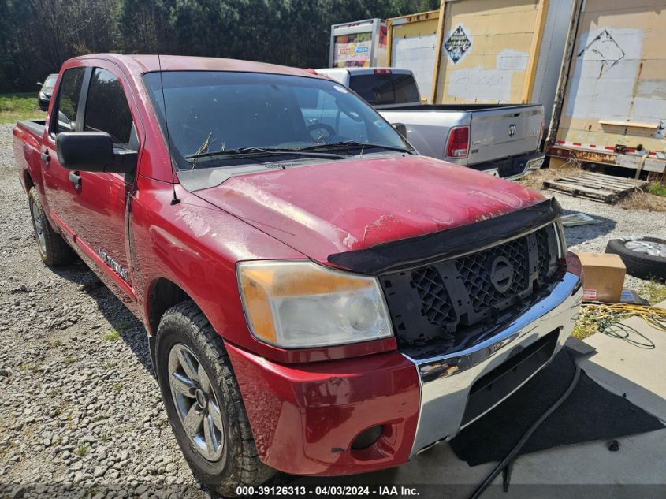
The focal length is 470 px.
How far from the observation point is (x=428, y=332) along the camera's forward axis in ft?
5.34

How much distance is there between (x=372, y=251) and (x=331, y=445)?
2.12ft

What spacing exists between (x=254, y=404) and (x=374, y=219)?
79cm

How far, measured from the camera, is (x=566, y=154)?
8.90 meters

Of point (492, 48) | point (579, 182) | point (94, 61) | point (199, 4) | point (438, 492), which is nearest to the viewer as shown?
point (438, 492)

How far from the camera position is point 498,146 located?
5422mm

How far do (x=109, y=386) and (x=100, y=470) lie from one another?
672 mm

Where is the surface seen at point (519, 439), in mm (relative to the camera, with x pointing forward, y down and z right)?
(2375, 967, 947)

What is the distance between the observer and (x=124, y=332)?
3354 mm

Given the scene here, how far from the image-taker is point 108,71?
2820 millimetres

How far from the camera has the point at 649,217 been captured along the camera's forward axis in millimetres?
6504

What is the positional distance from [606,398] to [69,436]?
295 centimetres

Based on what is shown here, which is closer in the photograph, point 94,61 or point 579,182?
point 94,61

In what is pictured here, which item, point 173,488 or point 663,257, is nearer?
point 173,488

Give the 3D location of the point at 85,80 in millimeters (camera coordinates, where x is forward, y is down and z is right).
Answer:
(3158, -1147, -1676)

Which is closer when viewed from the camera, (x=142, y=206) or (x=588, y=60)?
(x=142, y=206)

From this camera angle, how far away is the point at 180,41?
28297 mm

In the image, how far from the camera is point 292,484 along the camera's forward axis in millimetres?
2125

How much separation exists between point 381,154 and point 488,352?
4.72 feet

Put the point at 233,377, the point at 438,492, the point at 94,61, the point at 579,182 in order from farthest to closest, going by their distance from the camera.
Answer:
1. the point at 579,182
2. the point at 94,61
3. the point at 438,492
4. the point at 233,377

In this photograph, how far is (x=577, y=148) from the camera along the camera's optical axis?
8648 mm

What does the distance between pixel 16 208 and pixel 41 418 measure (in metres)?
5.06

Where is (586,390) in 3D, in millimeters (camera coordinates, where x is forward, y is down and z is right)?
(2764, 836, 1499)
